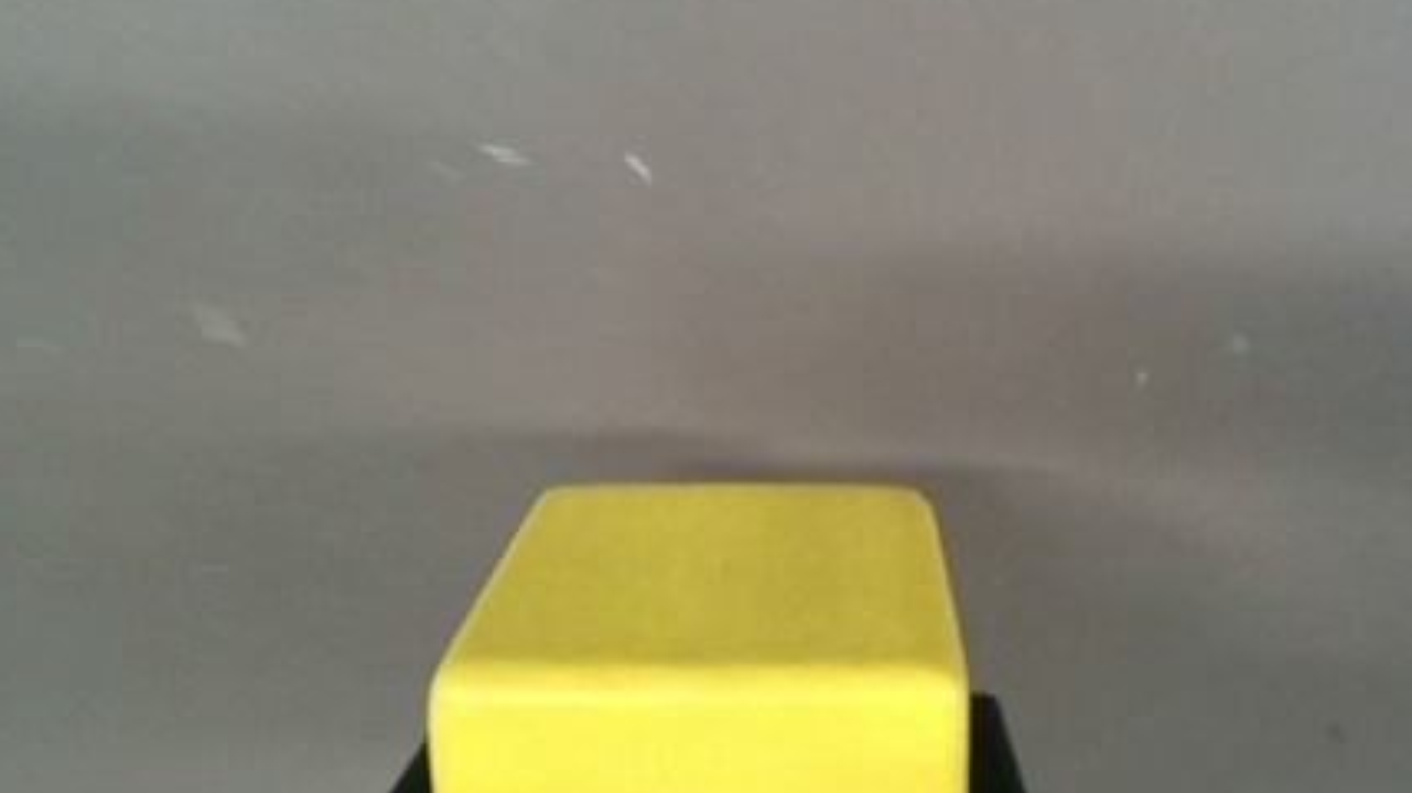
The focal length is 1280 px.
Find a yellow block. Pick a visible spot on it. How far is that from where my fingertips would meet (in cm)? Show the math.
Where the fingertips would meet: pixel (734, 765), depth ~ 16.4 cm
Yellow block: pixel (696, 698), depth ~ 11.8 cm
Ahead = object depth - fingertip depth = 11.8 - 16.4 = -4.6 cm
Right of the fingertips ~ 0.0 cm
Down from the fingertips ~ -2.3 cm
Distance = sqrt(ahead**2 + right**2 + down**2) = sqrt((-4.6)**2 + 0.0**2 + (-2.3)**2) = 5.1 cm
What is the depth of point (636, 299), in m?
0.200
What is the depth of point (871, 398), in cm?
20.2
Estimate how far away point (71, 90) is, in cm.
19.6
